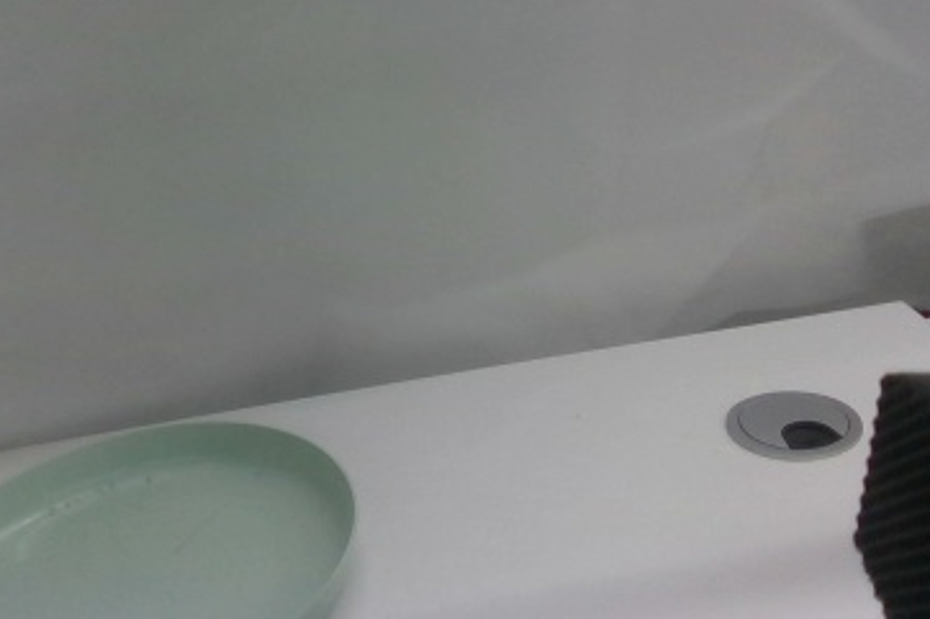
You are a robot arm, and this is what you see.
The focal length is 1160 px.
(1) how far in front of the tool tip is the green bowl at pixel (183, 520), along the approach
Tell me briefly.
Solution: 13 inches or so.
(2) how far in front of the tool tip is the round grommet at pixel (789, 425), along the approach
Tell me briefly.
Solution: 13 inches or so.
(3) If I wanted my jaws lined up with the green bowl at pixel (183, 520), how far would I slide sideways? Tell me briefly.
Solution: About 3 inches left, I think.
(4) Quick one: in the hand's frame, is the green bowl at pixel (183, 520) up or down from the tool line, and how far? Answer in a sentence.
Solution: Go 10 inches down.
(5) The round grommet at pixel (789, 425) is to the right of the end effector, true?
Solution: Yes
